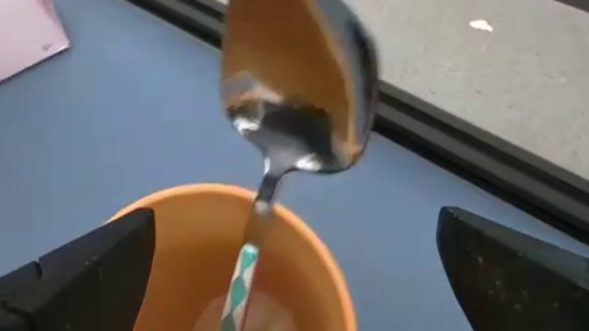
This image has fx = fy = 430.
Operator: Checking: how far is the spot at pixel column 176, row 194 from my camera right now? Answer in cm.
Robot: 11.9 centimeters.
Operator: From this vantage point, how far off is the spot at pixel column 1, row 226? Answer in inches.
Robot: 8.6 inches.
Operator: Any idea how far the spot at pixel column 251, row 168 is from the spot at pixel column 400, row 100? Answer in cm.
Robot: 8.6 centimeters.
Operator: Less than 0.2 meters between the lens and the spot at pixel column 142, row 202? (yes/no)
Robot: Yes.
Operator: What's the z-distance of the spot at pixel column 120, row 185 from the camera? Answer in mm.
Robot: 228 millimeters.
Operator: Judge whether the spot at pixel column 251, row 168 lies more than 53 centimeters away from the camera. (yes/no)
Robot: No.
